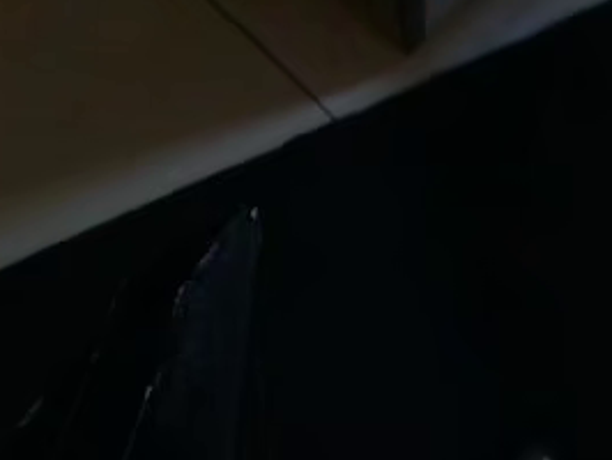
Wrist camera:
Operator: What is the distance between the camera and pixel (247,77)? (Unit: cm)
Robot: Roughly 68.4cm from the viewpoint.
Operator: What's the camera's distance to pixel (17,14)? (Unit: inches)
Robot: Somewhere near 29.1in.
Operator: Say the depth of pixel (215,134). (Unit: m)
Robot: Roughly 0.681m from the viewpoint.
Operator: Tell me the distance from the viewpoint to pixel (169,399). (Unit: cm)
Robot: I'd estimate 7.8cm.
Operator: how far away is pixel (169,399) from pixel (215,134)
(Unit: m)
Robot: About 0.611m, straight-line.
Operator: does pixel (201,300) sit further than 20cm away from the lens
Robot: no
